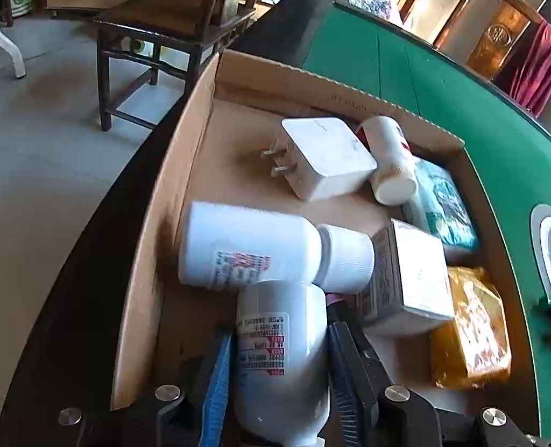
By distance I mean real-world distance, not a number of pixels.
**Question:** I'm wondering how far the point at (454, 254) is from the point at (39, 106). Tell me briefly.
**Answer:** Close to 164.7 centimeters.

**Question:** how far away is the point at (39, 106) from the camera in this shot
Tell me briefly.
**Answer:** Approximately 116.6 centimeters.

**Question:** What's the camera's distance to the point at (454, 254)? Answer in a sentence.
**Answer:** That's 19.0 centimeters.

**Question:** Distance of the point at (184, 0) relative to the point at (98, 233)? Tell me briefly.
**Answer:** About 115.1 centimeters.

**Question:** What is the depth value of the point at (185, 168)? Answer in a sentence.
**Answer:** It's roughly 16.2 centimeters from the lens.

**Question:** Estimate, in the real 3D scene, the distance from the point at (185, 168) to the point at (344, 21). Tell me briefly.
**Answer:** 42.9 centimeters or so.

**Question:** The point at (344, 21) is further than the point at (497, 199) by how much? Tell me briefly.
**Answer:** 15.3 centimeters.

